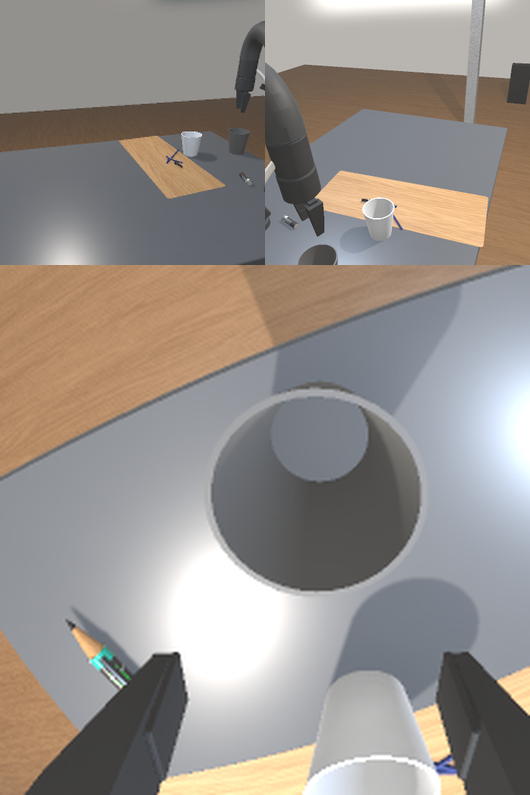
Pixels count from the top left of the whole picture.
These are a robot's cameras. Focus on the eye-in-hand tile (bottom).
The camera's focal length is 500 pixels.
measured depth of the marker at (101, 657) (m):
0.369
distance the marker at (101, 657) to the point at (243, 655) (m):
0.111
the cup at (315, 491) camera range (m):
0.288
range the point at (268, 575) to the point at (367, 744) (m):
0.145
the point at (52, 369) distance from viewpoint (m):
1.018
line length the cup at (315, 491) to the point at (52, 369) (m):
0.954
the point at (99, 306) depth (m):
0.946
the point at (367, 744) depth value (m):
0.284
